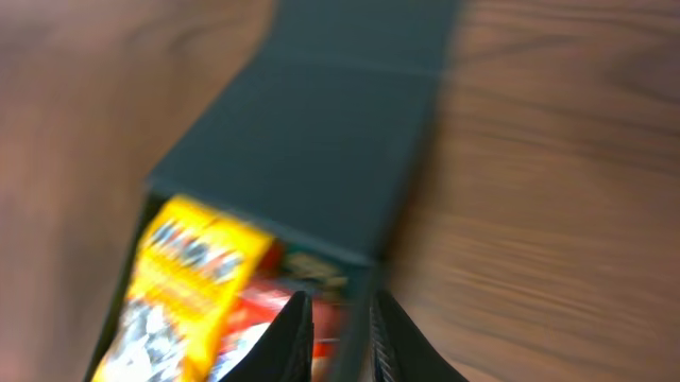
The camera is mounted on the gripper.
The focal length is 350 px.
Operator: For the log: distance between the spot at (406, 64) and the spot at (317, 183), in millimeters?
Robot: 144 mm.
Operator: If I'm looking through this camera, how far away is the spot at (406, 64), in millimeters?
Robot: 311 mm.
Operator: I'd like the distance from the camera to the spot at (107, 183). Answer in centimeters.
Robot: 41.7 cm.
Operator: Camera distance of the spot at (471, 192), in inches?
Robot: 10.8 in.
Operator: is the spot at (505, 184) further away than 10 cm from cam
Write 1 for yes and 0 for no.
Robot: 1
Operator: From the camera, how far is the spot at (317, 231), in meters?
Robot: 0.233 m.
